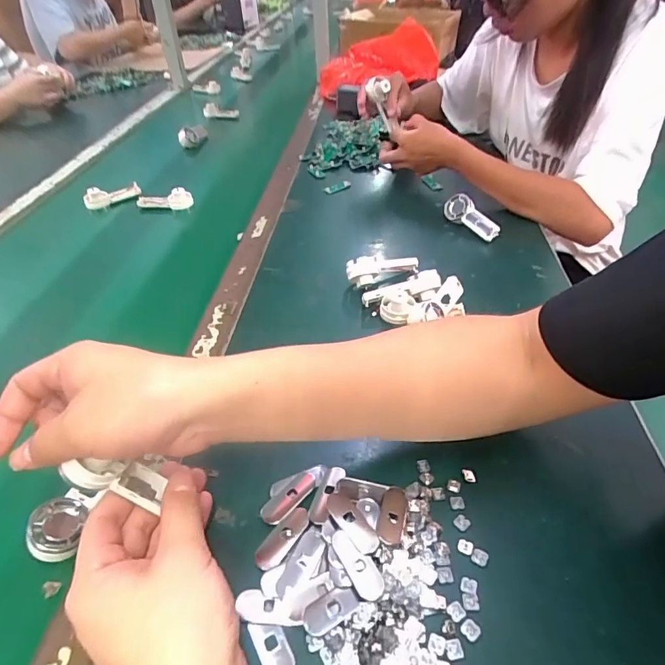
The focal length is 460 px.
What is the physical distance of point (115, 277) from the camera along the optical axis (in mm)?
660

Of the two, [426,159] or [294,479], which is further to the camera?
[426,159]

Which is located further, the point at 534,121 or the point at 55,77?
the point at 55,77

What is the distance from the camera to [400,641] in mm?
284

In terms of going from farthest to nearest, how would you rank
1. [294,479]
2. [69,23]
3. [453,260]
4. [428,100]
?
1. [69,23]
2. [428,100]
3. [453,260]
4. [294,479]

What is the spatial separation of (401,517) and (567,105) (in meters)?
0.727

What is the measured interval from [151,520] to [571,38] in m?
0.867

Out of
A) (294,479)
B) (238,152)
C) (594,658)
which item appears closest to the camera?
(594,658)

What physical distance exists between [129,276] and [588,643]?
0.661 m

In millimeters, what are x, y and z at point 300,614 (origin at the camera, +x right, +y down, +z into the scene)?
(-21, 183, 296)

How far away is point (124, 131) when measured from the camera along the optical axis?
964mm

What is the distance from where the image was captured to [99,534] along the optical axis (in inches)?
10.84

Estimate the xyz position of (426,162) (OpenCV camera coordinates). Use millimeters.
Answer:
(152, -272, 734)

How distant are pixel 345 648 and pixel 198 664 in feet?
0.322

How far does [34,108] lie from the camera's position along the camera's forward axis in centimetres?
101.5

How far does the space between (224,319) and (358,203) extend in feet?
1.205

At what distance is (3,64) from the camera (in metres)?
1.085

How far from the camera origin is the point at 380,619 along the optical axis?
29.1 cm

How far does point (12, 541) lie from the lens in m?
0.412

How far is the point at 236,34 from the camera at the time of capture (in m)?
1.504

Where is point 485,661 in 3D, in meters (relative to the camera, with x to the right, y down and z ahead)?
(0.093, 0.199, 0.276)

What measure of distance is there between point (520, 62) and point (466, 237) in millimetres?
430

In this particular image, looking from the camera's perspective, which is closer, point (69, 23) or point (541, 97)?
point (541, 97)
